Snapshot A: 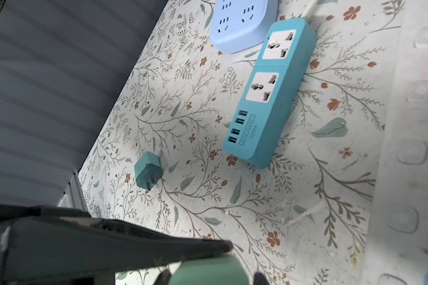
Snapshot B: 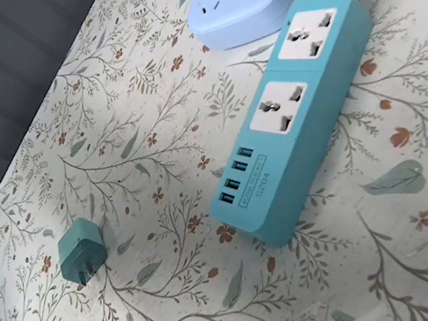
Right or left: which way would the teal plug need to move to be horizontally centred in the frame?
right
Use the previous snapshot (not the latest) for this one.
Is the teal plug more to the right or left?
left
